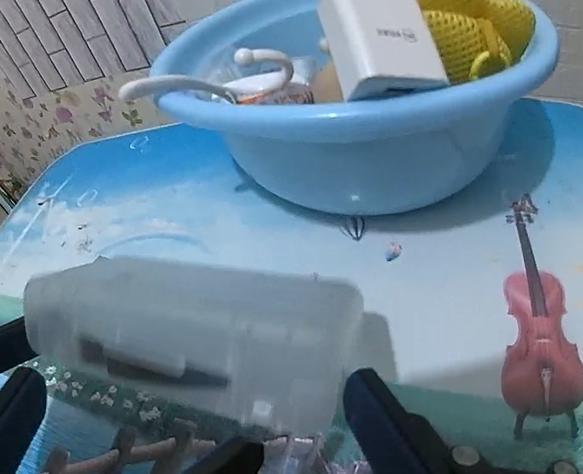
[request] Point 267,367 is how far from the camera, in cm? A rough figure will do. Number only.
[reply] 11
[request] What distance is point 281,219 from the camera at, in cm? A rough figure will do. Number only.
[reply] 25
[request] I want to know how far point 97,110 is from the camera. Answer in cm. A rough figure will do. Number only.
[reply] 100
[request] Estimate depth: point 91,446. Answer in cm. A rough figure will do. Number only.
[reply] 17
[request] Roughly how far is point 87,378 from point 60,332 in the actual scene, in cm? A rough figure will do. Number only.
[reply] 10
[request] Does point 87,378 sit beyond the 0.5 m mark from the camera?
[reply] No.
